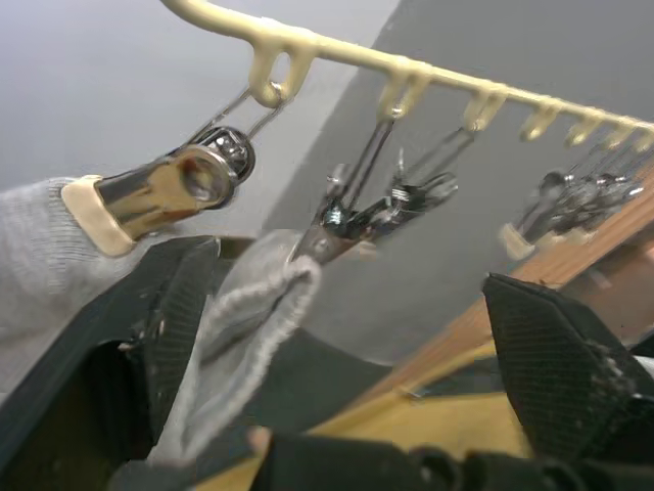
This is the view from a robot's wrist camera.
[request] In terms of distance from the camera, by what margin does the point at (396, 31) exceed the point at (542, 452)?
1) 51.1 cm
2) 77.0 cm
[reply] 2) 77.0 cm
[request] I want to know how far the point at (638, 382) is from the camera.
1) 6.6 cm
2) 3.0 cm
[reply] 1) 6.6 cm
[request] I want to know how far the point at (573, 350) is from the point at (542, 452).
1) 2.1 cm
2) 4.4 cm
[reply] 1) 2.1 cm
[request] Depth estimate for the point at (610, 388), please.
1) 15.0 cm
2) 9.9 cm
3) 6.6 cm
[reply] 3) 6.6 cm
